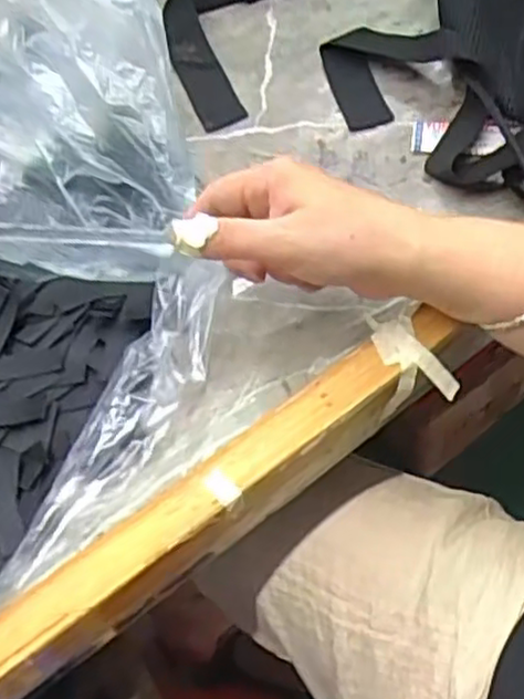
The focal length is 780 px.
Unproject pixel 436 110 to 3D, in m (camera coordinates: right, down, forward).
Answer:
(0.122, -0.164, 0.539)

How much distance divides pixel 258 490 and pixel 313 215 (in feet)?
0.46

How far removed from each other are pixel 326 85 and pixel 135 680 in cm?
43.8

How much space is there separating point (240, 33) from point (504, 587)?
0.44 metres

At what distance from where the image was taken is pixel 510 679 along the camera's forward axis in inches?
14.77

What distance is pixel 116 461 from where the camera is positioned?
0.42 metres

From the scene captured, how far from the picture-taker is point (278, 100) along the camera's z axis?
56.4cm

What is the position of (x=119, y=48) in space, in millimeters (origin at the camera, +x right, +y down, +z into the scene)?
(-77, -169, 475)

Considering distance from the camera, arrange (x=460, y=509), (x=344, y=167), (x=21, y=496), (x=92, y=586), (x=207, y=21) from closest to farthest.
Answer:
(x=92, y=586) → (x=21, y=496) → (x=460, y=509) → (x=344, y=167) → (x=207, y=21)

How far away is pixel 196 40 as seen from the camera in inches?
23.52

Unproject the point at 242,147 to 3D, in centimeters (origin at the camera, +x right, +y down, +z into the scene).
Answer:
(-1.0, -13.6, 55.0)

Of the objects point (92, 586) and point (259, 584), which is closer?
point (92, 586)

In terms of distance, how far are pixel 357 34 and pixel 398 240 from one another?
0.857 feet

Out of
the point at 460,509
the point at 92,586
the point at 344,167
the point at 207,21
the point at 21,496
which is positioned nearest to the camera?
the point at 92,586

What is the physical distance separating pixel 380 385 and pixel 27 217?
10.38 inches

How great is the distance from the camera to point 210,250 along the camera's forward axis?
0.39 meters

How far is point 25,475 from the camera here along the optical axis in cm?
42.9

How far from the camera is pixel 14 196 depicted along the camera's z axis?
53.7 cm

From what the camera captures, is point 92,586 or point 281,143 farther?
point 281,143

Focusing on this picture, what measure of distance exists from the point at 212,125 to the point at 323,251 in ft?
0.73

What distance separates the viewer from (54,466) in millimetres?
434

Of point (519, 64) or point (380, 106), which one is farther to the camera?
point (380, 106)

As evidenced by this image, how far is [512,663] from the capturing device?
0.38 m
